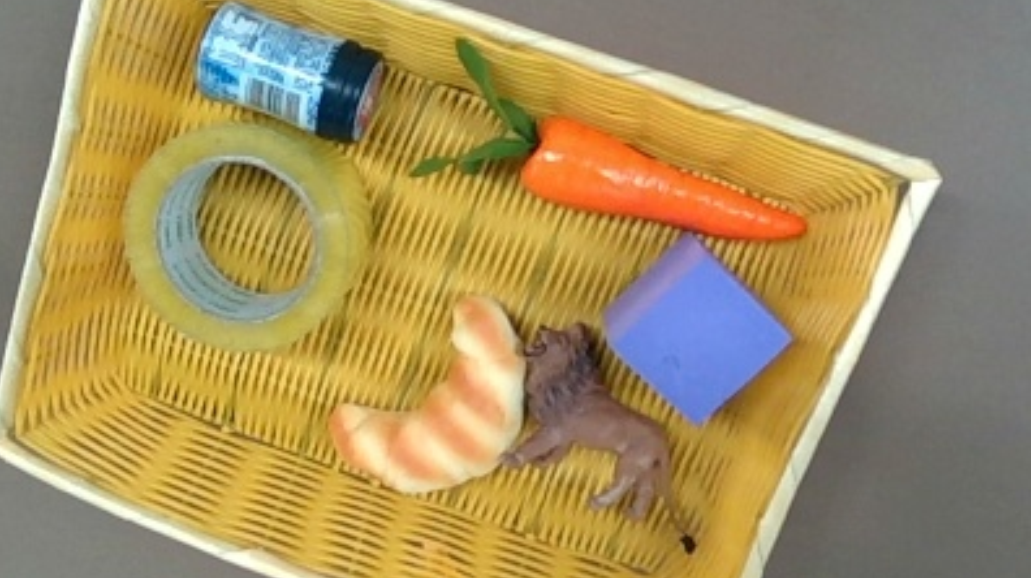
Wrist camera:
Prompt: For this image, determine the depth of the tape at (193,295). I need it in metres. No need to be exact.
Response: 0.50 metres, roughly.

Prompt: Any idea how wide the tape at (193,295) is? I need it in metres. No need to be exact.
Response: It's about 0.12 metres across.

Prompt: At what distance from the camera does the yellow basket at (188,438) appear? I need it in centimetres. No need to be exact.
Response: 55 centimetres from the camera.

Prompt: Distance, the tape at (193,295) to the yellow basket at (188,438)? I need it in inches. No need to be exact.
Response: Around 4 inches.

